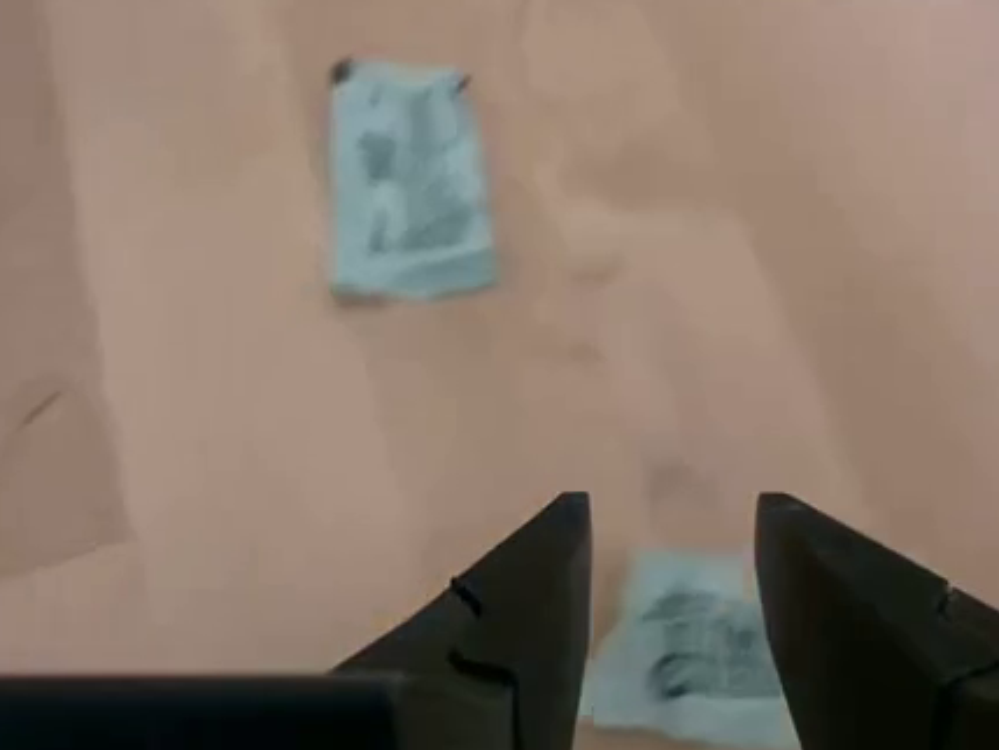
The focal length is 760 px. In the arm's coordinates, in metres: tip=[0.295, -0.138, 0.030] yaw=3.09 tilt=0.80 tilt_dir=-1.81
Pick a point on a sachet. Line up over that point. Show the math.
Sachet: pixel (681, 644)
Where the gripper would land: (611, 581)
Error right in the image ≈ 0.014 m
Error up in the image ≈ -0.011 m
Image right, in the arm's axes = (cos(yaw), sin(yaw)) = (cos(3.09), sin(3.09)) = (-0.999, 0.052)
Image up, in the arm's axes = (-sin(yaw), cos(yaw)) = (-0.052, -0.999)
Move = error right × image right + error up × image up = 0.014 × (-0.999, 0.052) + (-0.011) × (-0.052, -0.999) = (-0.013, 0.012) m
Goal = tip + move = (0.295, -0.138) + (-0.013, 0.012) = (0.282, -0.126) m
Distance to move = √((-0.013)² + 0.012²) = 0.018 m
Lined up already (within 0.02 m)? 0.018 < 0.02, so yes
